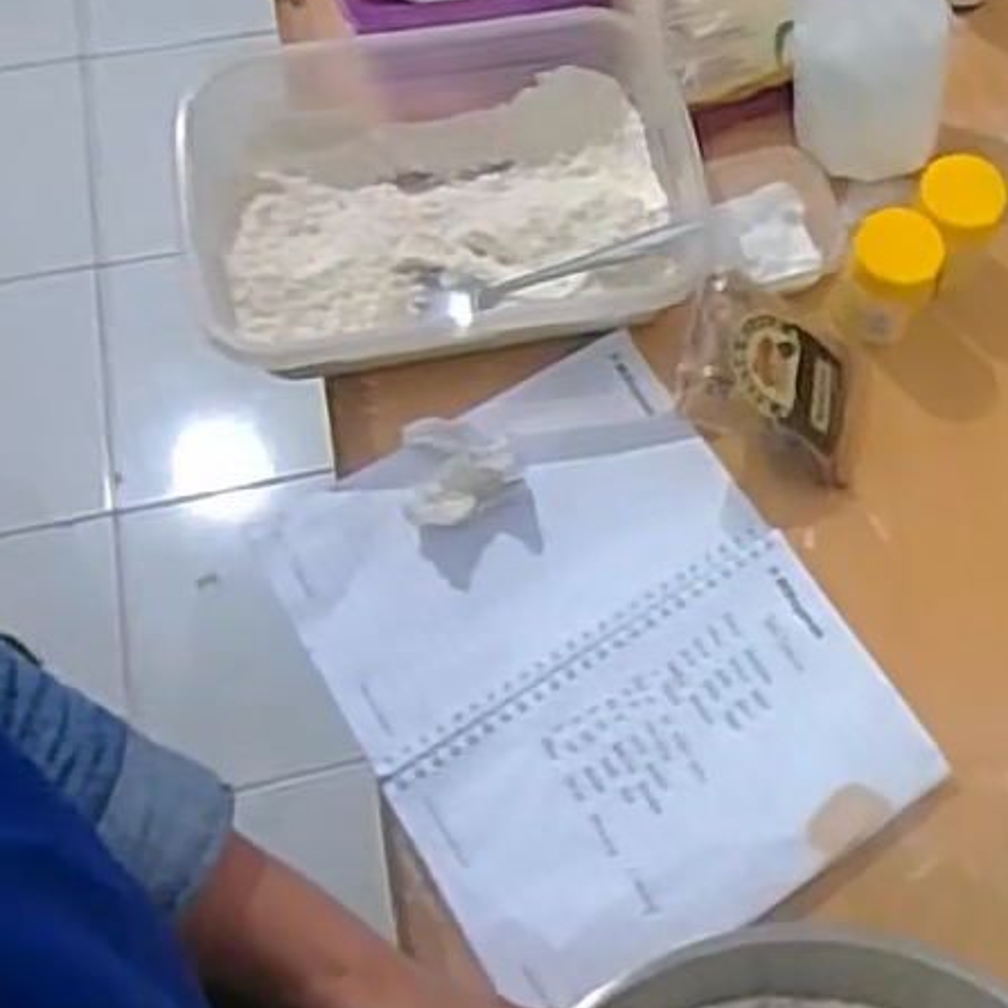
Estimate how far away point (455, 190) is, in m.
0.680
